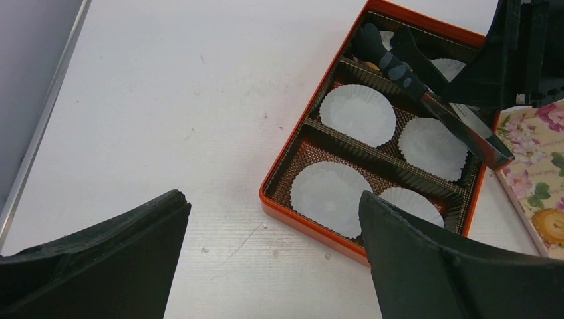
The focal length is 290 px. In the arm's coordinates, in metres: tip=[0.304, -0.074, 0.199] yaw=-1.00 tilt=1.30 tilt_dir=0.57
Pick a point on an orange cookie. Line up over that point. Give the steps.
Orange cookie: at (547, 217)
Where the gripper would land: (272, 246)
Error right in the picture ≈ 0.312 m
Error up in the picture ≈ 0.034 m
Picture right, in the arm's axes = (cos(yaw), sin(yaw)) = (cos(-1.00), sin(-1.00)) = (0.540, -0.841)
Picture up, in the arm's axes = (-sin(yaw), cos(yaw)) = (0.841, 0.540)
Move = error right × picture right + error up × picture up = 0.312 × (0.540, -0.841) + 0.034 × (0.841, 0.540) = (0.197, -0.244) m
Target = tip + move = (0.304, -0.074) + (0.197, -0.244) = (0.501, -0.318) m
Length of the move = √(0.197² + (-0.244)²) = 0.314 m
Lined up before the move (within 0.02 m)? 0.314 ≥ 0.02, so no
